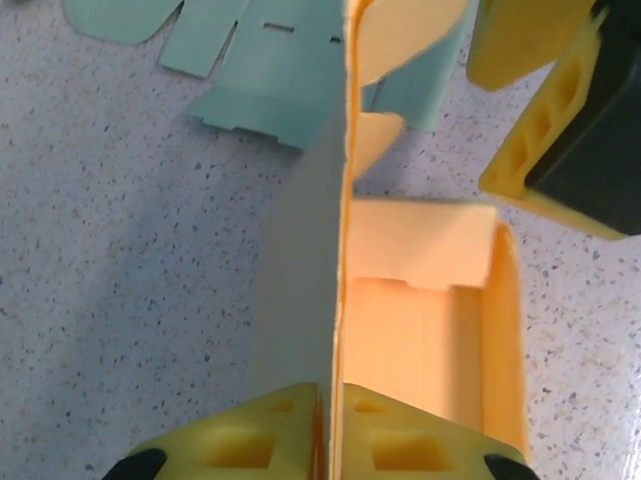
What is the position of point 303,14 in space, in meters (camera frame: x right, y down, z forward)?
(-0.011, -0.143, 0.281)

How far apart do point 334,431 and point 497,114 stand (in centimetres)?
22.9

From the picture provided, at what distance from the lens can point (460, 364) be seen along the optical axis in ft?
0.705

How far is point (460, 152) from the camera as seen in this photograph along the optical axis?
0.245 metres

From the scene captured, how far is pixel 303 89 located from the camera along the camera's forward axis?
0.266 meters

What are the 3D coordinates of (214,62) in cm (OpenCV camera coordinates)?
(-6.7, -11.2, 28.0)

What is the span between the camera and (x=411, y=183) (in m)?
0.243

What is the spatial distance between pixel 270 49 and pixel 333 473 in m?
0.265

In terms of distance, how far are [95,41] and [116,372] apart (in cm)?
21.9

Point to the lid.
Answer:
[297, 289]

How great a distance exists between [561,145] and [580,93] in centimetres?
1.1

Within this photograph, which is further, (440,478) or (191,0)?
(191,0)

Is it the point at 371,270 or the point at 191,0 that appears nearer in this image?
the point at 371,270

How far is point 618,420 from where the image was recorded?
20.0 centimetres

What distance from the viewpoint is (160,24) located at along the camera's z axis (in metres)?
0.294

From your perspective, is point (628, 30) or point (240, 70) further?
point (240, 70)

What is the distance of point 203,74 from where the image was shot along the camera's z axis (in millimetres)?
276

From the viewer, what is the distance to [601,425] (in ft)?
0.656
